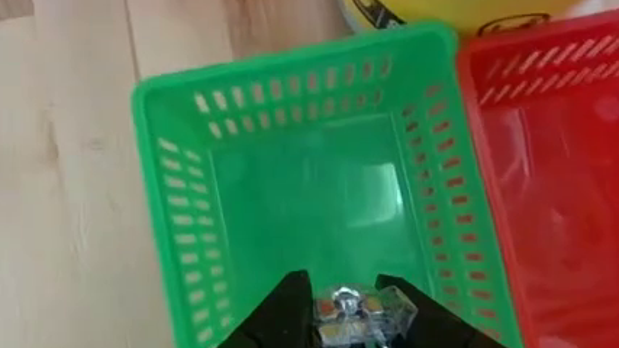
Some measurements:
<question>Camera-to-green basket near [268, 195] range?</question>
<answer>Approx. 212 millimeters.</answer>
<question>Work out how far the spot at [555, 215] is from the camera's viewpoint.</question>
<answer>Approx. 214 millimeters.</answer>
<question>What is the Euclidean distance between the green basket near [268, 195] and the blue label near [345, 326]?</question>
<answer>Approx. 134 millimeters.</answer>
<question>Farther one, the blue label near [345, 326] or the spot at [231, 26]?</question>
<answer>The spot at [231, 26].</answer>
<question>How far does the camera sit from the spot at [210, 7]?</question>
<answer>Approx. 224 millimeters.</answer>
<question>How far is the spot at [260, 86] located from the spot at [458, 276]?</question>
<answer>Approx. 107 millimeters.</answer>
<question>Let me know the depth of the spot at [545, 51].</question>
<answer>Approx. 178 millimeters.</answer>
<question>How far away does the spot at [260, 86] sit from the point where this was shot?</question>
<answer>Approx. 174 millimeters.</answer>
